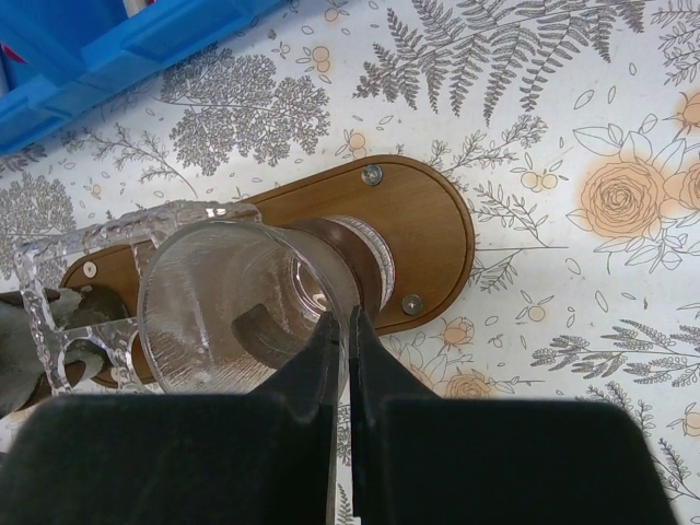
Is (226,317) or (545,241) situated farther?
(545,241)

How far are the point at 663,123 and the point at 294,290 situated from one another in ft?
0.685

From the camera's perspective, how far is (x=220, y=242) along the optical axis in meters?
0.169

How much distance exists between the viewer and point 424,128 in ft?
0.839

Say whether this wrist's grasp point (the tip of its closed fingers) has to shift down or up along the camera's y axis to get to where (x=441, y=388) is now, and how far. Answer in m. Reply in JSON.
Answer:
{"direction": "down", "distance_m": 0.057}

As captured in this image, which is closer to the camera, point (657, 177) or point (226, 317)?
point (226, 317)

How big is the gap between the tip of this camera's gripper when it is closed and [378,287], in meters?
0.066

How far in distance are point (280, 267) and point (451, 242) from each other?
0.094 meters

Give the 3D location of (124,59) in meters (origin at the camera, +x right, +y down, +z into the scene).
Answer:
(-0.135, -0.124, 0.254)

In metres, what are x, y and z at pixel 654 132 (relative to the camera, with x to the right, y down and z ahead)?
(0.159, -0.070, 0.223)

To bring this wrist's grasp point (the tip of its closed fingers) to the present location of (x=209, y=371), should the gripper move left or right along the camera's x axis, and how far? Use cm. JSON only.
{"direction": "left", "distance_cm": 5.6}

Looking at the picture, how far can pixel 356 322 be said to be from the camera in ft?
0.436

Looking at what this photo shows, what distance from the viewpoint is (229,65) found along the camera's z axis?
0.288m

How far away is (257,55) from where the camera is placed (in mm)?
281

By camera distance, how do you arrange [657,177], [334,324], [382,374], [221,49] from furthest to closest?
[221,49]
[657,177]
[334,324]
[382,374]

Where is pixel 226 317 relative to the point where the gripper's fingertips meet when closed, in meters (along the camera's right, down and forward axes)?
(-0.052, 0.003, 0.038)

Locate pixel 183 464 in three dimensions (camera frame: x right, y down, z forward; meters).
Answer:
(-0.012, 0.015, 0.031)

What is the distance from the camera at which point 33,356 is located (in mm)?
233

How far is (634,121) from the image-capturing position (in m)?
0.225

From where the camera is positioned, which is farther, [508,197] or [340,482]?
[340,482]

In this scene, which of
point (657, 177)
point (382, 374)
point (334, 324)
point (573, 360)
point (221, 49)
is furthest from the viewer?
point (221, 49)

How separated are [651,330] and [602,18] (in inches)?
6.67

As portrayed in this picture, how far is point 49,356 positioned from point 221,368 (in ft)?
0.356

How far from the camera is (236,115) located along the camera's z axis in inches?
11.43

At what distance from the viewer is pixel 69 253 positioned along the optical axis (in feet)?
0.672

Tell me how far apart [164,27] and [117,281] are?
169 mm

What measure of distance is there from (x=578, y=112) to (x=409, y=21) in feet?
0.359
